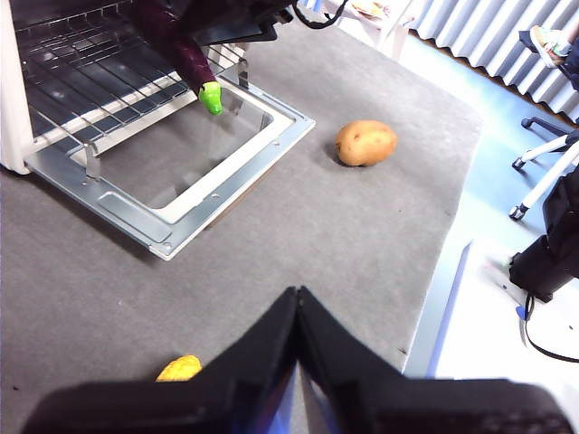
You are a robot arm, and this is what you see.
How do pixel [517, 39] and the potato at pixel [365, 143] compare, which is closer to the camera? the potato at pixel [365, 143]
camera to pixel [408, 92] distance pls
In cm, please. ~79 cm
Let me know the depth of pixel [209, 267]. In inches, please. ~16 in
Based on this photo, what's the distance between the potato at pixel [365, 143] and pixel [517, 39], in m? ~2.87 m
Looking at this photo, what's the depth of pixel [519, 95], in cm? ~301 cm
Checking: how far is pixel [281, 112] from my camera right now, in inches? ~21 in
